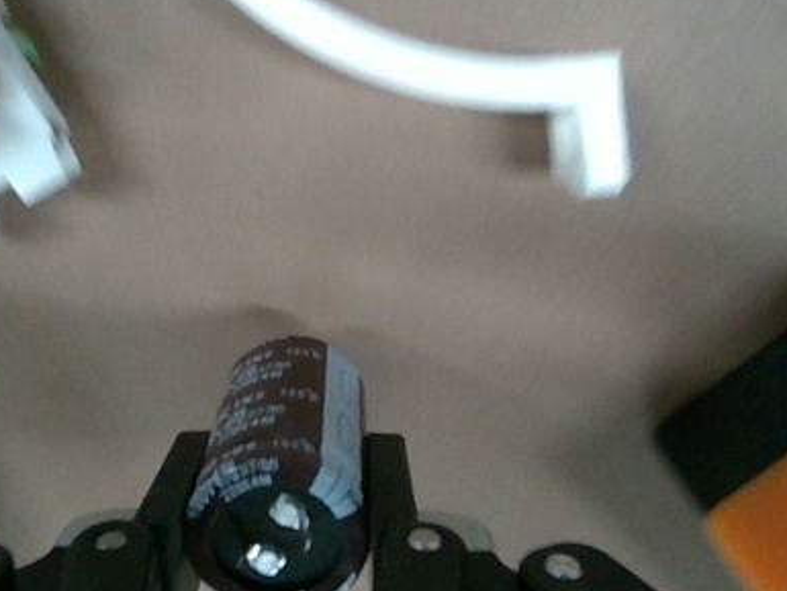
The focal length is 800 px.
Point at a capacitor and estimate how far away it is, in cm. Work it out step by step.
Location: (274, 512)
Edges: (199, 475), (363, 471)
Span in the image = √((363 - 199)² + (475 - 471)²) = 164 px
Actual span ≈ 2.7 cm
Distance from the camera = focal length × actual span / span in the image = 800 × 2.7 / 164 = 13.2 cm
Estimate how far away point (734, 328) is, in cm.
18.2
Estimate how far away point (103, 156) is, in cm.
17.1
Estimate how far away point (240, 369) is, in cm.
16.1
